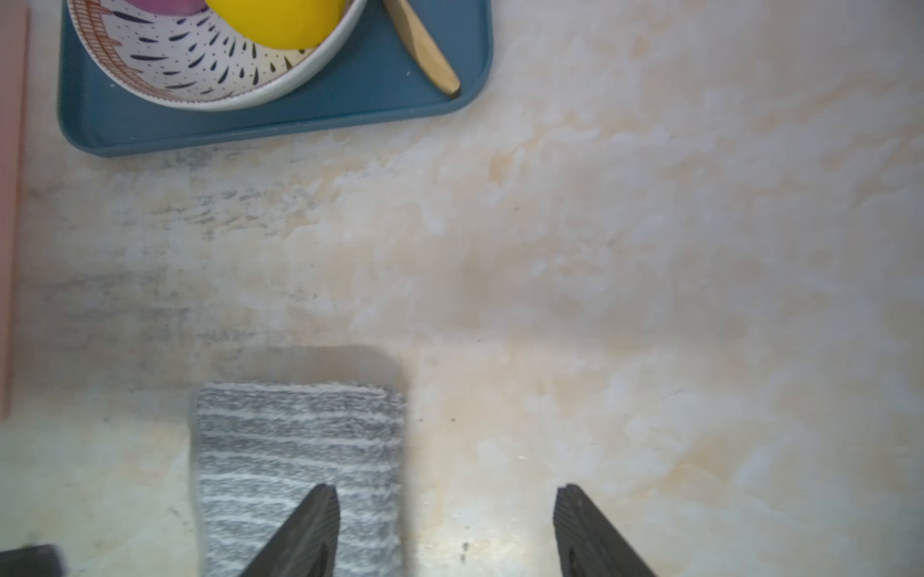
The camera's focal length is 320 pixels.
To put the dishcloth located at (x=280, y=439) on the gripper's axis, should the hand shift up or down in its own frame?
down
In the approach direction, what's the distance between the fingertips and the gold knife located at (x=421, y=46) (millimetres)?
192
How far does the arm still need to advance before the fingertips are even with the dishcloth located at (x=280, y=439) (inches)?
2.9
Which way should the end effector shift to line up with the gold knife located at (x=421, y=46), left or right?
left
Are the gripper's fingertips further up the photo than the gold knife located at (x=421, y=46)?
no
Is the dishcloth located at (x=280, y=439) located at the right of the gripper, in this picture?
no
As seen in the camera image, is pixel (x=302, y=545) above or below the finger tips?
below
